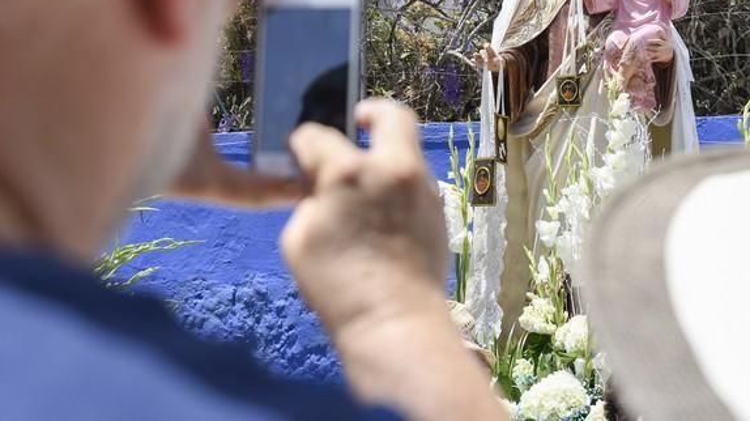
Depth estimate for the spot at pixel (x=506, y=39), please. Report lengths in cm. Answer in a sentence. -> The distance from the camera to the spot at pixel (x=506, y=39) is 584.9 cm.
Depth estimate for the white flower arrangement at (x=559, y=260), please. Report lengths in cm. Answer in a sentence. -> The distance from the camera to the white flower arrangement at (x=559, y=260) is 518.4 cm.
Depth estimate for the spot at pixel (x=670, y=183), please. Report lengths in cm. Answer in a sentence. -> The distance from the camera to the spot at pixel (x=670, y=183) is 248.5 cm.
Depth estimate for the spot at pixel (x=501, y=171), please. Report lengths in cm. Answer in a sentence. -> The distance from the camera to the spot at pixel (x=501, y=171) is 566.0 cm.
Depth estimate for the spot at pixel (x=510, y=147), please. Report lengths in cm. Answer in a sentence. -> The distance from the camera to the spot at pixel (x=510, y=147) is 570.8 cm.
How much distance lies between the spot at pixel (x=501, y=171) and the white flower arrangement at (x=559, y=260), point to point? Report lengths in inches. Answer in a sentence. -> From the spot at pixel (x=501, y=171) to the white flower arrangement at (x=559, y=260) it is 21.4 in.
